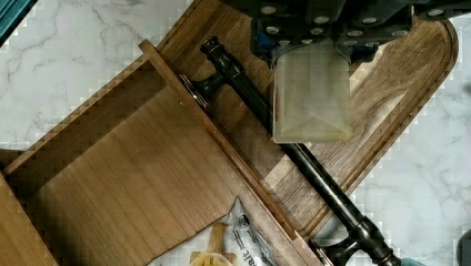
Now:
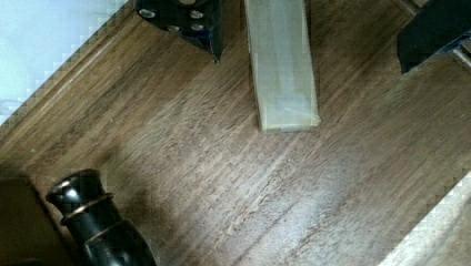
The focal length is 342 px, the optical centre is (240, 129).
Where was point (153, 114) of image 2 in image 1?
[230, 29]
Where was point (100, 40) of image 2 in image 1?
out of view
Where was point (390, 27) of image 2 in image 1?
out of view
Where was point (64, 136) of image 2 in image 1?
[189, 45]
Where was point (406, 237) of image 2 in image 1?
[357, 69]
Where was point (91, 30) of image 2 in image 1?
out of view
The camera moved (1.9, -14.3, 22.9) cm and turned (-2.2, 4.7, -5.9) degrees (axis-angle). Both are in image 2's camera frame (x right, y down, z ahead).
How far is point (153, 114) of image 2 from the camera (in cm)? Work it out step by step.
Match in image 1: (230, 29)
Lens distortion: small
With the camera's turn undone = (230, 29) rotated by (2.2, -4.7, 5.9) degrees = (213, 12)
Parallax in y = 12 - 114 = -102 px
Pixels from centre = 12 - 129 = -117 px
Depth = (focal length · move down - pixels from centre · move ahead) / parallax = (342 · (-14.3) - (-117) · 22.9) / (-102) = (-4890.6 - (-2679.3)) / (-102) = -2211.3 / (-102) = 21.7 cm
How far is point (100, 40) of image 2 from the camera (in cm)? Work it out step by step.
Match in image 1: out of view, so can't triangulate
Estimated depth ≈ 22.4 cm
